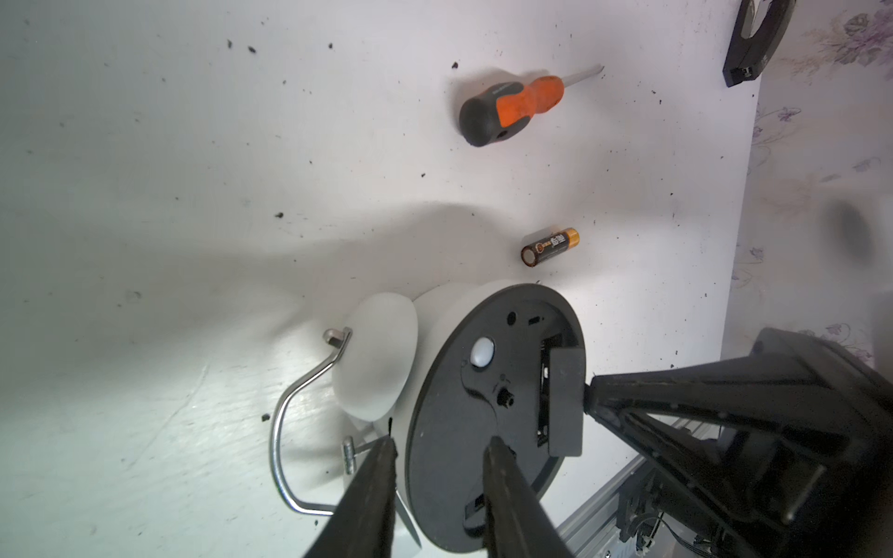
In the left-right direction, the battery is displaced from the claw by 0.07 metres to the right.
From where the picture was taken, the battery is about 0.21 metres away.
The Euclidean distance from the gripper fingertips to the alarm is 0.04 metres.
